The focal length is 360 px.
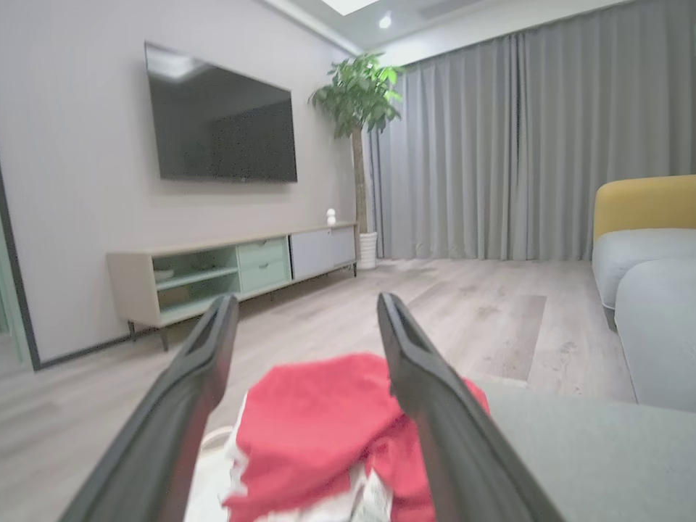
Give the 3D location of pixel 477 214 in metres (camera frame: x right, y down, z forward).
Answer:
(1.262, -0.457, 3.681)

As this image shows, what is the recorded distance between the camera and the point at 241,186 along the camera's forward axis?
8.133 feet

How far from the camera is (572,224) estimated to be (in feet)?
10.874

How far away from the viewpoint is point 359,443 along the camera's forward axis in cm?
30.8

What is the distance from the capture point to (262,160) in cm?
253.3

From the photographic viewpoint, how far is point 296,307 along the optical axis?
2.350 metres

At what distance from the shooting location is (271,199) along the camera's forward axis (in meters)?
2.745

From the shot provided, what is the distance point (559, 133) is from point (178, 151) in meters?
3.114

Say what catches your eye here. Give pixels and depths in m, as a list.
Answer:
- garment (312, 428): 0.331 m
- TV console (233, 271): 2.003 m

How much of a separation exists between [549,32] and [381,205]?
208.7 cm

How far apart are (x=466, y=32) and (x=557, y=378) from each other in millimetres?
3384

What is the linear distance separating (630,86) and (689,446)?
3.622 m

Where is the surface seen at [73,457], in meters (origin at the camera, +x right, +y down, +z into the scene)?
(-0.782, 0.565, 0.885)

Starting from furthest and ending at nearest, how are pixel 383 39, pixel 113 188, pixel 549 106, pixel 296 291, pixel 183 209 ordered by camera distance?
pixel 383 39 > pixel 549 106 > pixel 296 291 > pixel 183 209 > pixel 113 188

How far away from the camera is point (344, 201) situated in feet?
11.979

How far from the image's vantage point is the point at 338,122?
3.461 meters

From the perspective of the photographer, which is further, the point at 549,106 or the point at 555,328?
the point at 549,106

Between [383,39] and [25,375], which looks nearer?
[25,375]
